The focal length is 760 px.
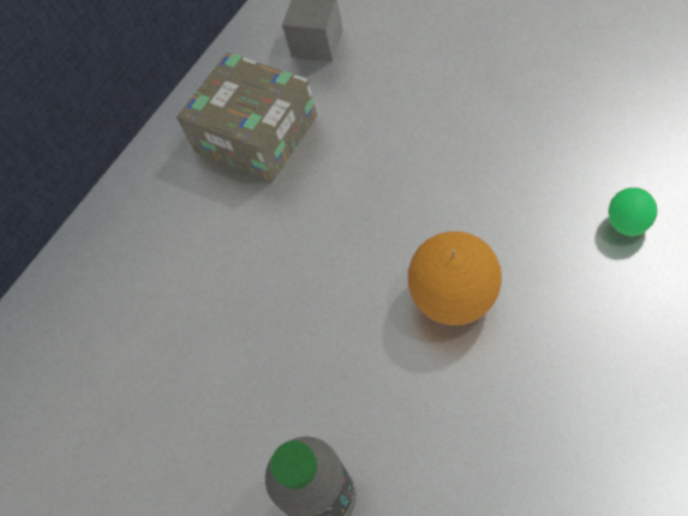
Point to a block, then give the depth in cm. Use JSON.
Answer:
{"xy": [312, 27], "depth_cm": 80.4}

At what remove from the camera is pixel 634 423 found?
0.604 metres

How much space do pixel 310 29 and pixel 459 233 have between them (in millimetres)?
308

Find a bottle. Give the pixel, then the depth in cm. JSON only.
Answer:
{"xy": [310, 484], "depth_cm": 52.2}

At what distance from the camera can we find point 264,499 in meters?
0.623

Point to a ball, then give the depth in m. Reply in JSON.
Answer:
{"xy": [633, 210], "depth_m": 0.651}

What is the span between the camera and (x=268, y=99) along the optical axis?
0.751 m

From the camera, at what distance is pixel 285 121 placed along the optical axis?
75.0cm

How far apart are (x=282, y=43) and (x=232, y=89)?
133 mm

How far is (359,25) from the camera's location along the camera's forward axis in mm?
862

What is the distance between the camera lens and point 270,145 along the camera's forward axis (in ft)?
2.435

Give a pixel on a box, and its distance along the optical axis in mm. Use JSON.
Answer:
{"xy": [249, 115], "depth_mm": 744}

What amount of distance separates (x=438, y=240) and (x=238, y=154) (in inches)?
9.39

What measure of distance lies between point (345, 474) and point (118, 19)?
821 millimetres

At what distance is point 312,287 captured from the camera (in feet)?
2.328

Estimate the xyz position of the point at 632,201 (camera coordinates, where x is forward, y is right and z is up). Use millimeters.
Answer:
(652, 256, 51)

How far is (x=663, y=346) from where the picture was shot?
63.1 centimetres

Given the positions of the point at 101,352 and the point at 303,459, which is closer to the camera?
the point at 303,459

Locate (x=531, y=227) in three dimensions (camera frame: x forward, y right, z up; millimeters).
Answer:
(705, 178, 29)
